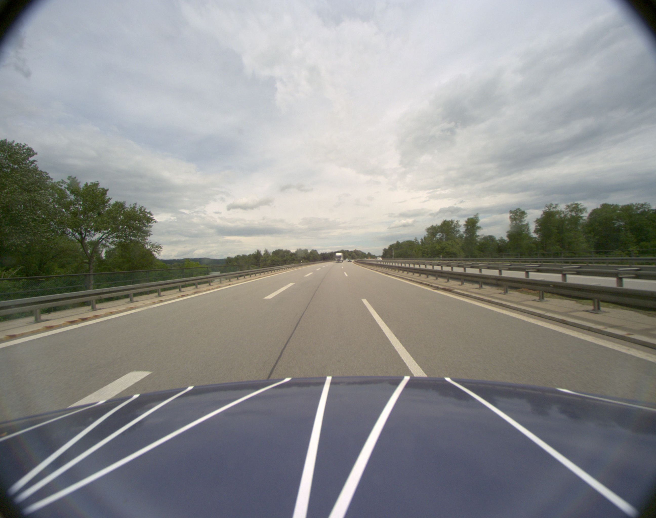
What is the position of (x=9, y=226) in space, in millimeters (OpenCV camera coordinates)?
(-40474, -4469, 29173)

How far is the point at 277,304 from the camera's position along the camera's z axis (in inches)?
331

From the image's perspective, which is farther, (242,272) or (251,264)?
(251,264)

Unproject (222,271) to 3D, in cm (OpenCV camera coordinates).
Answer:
(-796, 73, 1721)

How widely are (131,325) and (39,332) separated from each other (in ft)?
5.65

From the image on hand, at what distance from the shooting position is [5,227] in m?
27.6

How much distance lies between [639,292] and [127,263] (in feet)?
246

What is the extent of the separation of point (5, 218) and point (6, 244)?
10.4 feet

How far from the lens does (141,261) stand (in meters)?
58.5

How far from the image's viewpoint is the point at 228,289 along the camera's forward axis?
13.1 m

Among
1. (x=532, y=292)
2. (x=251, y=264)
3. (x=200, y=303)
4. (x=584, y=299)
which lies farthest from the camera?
(x=251, y=264)

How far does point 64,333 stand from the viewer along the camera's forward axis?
5.44 meters

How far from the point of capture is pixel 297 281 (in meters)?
17.2

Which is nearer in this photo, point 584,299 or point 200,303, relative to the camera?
point 584,299

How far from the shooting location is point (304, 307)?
797 cm

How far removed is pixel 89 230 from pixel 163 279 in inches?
1844

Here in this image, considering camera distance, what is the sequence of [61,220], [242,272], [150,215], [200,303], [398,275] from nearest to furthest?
[200,303]
[242,272]
[398,275]
[61,220]
[150,215]

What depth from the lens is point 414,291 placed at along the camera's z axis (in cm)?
1094

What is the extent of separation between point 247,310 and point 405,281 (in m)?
11.1

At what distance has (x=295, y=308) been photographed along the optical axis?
7.87 m

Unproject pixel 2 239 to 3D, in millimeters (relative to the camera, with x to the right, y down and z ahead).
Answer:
(-40723, -2769, 28710)

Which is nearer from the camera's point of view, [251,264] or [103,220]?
[251,264]

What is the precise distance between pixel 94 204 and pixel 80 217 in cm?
371
